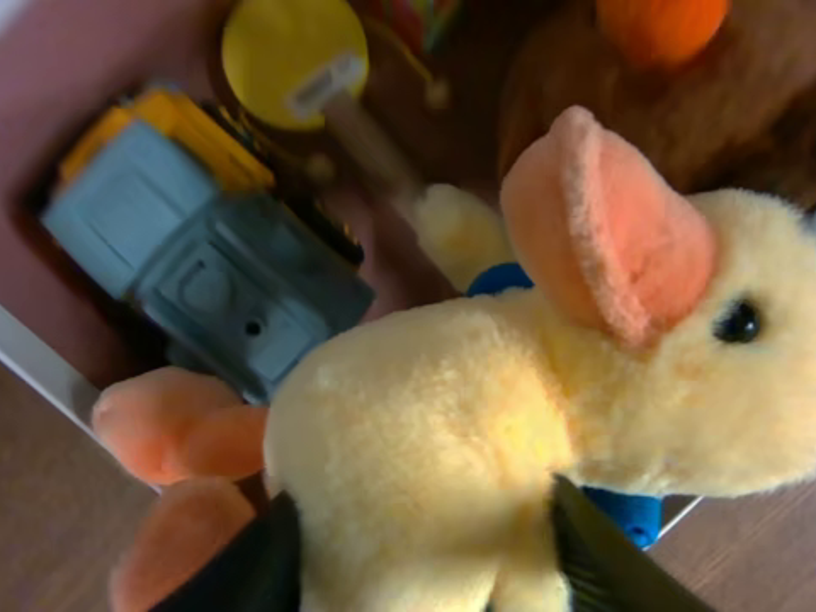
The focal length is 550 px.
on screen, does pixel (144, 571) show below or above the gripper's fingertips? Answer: Below
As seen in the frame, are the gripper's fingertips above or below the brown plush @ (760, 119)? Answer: Below
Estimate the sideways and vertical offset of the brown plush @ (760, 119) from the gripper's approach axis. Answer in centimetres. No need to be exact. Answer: Right 6cm, up 6cm
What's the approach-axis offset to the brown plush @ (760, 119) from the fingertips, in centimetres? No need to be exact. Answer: 4cm
